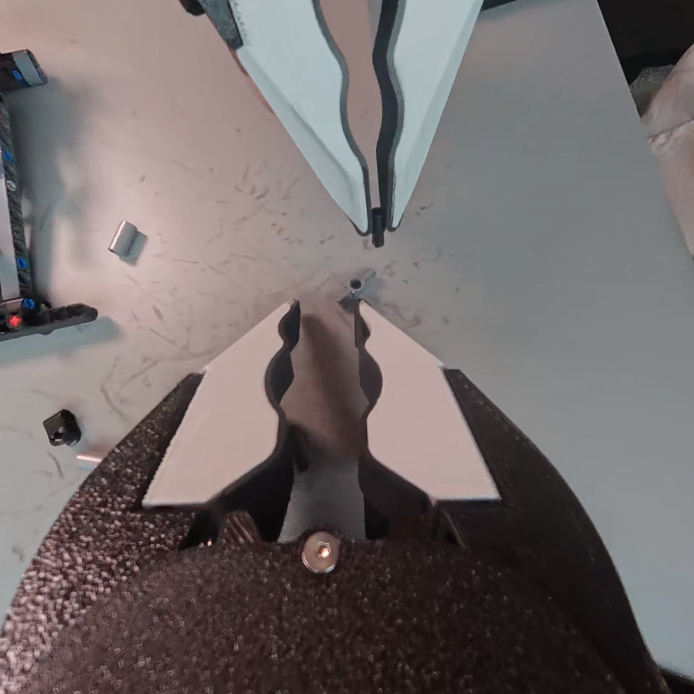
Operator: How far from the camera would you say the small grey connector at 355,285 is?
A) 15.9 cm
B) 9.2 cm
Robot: A
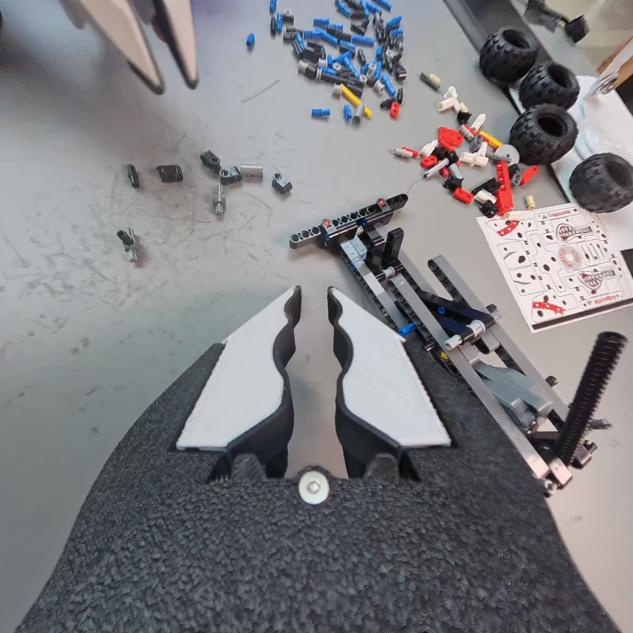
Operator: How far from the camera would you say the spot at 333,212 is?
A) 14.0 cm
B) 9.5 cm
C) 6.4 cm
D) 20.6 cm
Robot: D
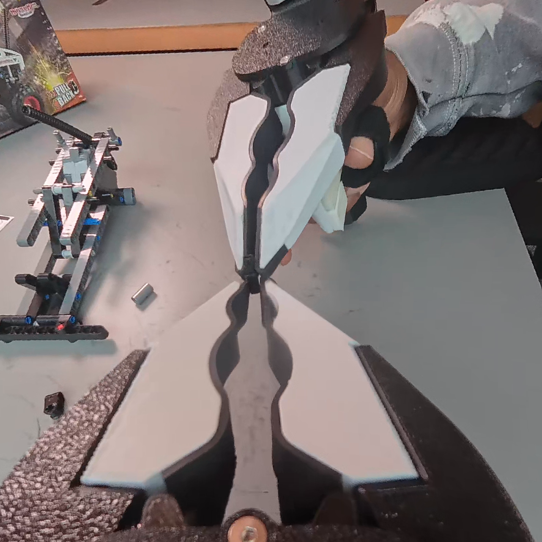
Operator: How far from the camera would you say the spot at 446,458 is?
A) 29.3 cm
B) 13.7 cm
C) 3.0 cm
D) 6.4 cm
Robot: D
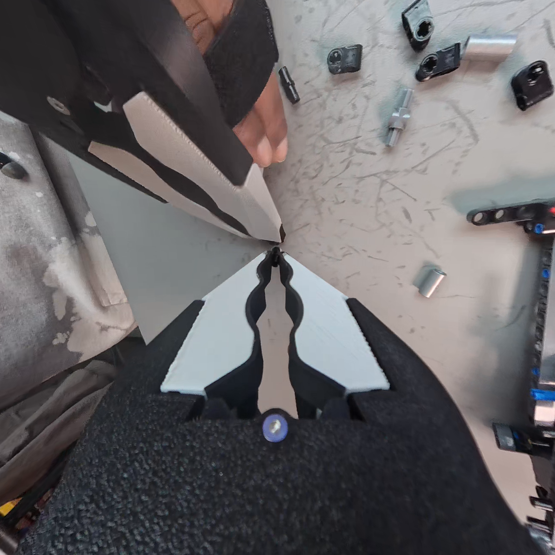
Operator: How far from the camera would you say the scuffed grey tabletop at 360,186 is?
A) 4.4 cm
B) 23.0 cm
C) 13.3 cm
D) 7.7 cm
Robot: C
